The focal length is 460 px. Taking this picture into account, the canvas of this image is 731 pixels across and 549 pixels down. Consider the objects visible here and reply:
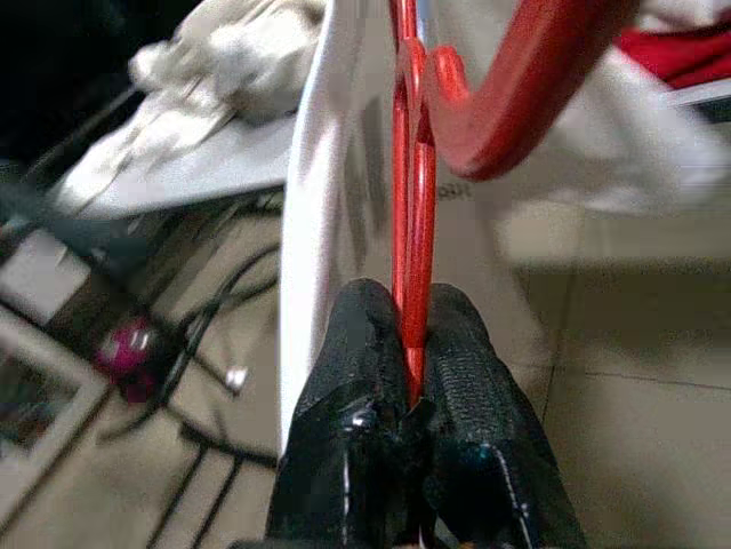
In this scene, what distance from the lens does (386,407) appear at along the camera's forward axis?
0.058 m

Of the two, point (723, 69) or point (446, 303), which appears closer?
point (446, 303)

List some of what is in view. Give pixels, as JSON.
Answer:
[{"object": "hanger", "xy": [414, 228]}]

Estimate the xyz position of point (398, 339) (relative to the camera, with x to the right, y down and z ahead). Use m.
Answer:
(0.005, 0.011, 0.071)

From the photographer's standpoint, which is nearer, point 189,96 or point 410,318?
point 410,318

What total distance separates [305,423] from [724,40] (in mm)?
324

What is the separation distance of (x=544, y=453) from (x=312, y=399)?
0.101 ft

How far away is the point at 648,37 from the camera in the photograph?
29.2 centimetres

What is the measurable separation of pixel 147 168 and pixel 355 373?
75.0 centimetres

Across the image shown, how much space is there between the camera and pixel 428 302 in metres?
0.079

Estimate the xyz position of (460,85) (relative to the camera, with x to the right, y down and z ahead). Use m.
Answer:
(0.013, -0.025, 0.063)

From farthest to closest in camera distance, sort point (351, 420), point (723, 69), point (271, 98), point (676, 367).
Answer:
point (676, 367) > point (271, 98) > point (723, 69) > point (351, 420)

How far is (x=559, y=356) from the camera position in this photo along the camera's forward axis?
978mm

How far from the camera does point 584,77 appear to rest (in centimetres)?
4.5

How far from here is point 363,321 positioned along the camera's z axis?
0.071 m

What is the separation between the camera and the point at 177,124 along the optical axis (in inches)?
26.57

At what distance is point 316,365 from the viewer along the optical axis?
0.223 ft

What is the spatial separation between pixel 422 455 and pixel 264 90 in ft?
1.786
